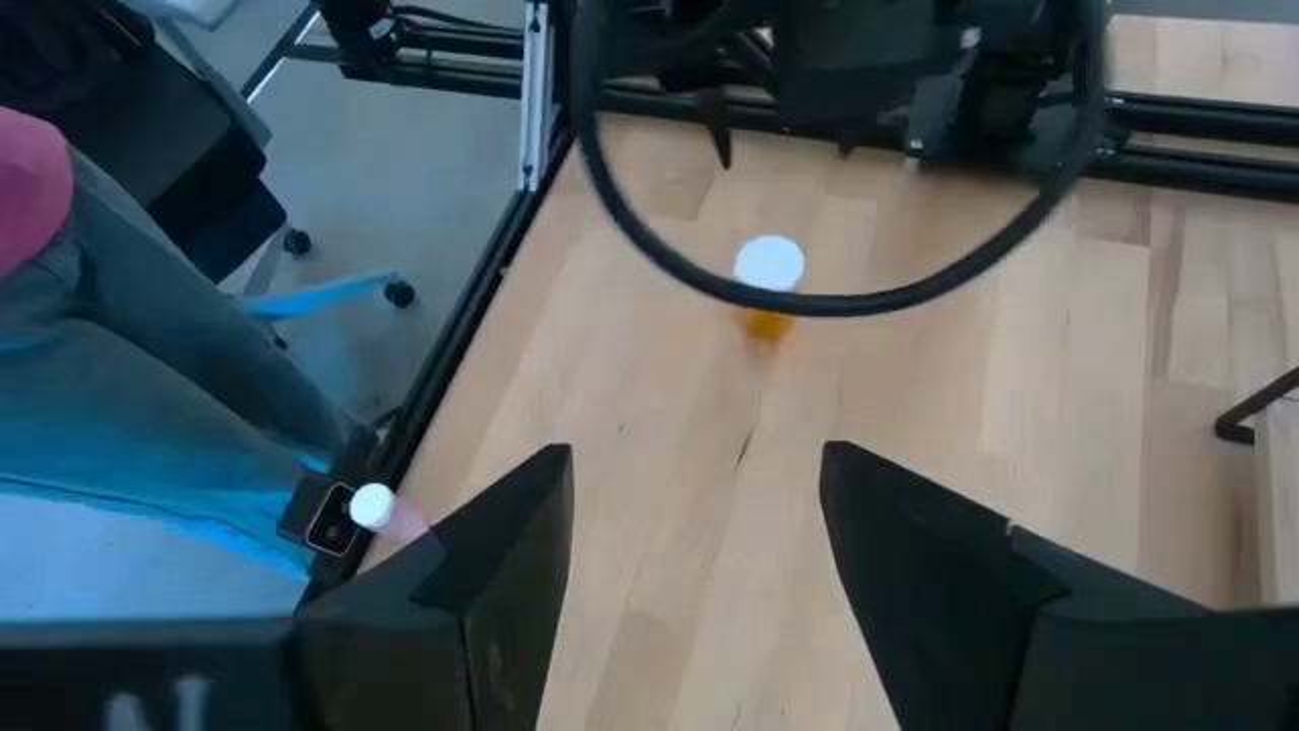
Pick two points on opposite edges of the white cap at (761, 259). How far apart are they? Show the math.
Actual size ≈ 4.3 cm
Endpoints: (738, 255), (802, 268)
Size in pixels = √((802 − 738)² + (268 − 255)²) = 65 px
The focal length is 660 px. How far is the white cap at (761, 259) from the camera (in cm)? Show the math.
Depth = focal length × actual size ÷ size in pixels = 660 × 4.3 ÷ 65 = 43.7 cm
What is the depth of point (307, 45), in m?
2.291
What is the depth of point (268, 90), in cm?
220.5
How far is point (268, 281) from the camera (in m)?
1.722
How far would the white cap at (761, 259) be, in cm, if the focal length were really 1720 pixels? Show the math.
Depth = focal length × actual size ÷ size in pixels = 1720 × 4.3 ÷ 65 = 113.8 cm
